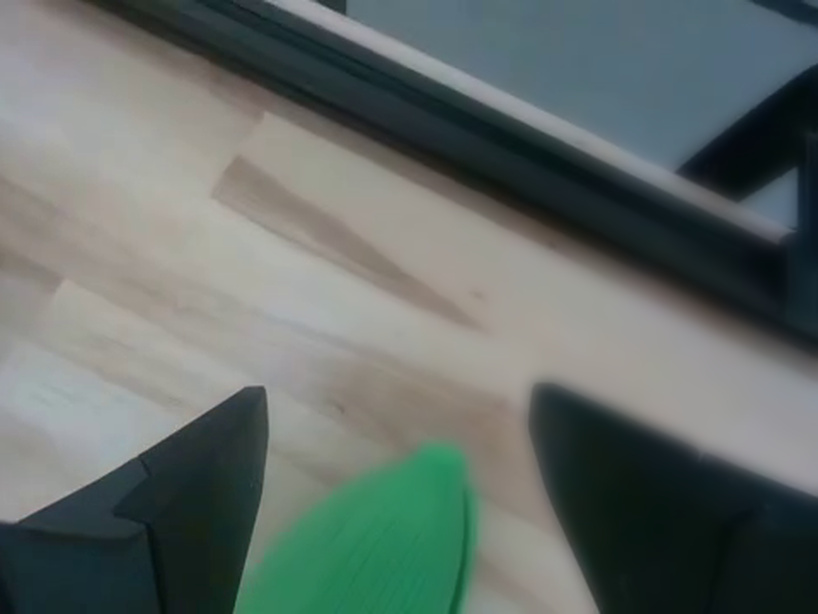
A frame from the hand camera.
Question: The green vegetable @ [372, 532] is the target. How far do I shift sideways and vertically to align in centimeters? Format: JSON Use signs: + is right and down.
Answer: {"right_cm": -0.5, "down_cm": 3.8}

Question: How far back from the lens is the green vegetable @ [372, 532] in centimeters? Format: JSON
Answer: {"answer_cm": 13.0}

